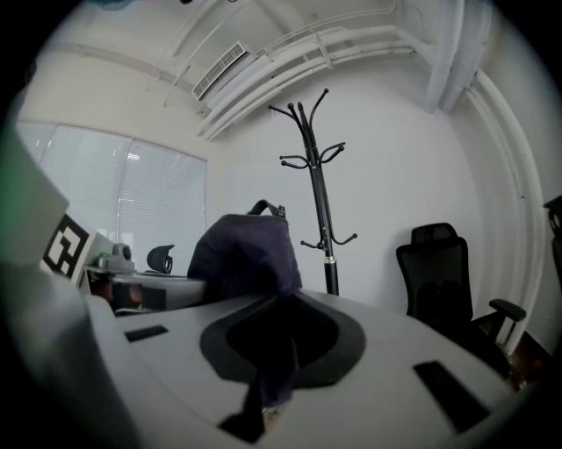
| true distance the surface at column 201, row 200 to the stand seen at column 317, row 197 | 1764 mm |
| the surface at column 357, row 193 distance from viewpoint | 974 mm |
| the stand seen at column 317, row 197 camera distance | 497 mm |
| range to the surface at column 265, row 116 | 1572 mm |
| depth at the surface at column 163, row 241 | 1248 mm |
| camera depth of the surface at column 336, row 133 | 1060 mm |
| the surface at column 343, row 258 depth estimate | 1014 mm |
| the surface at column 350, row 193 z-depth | 1003 mm |
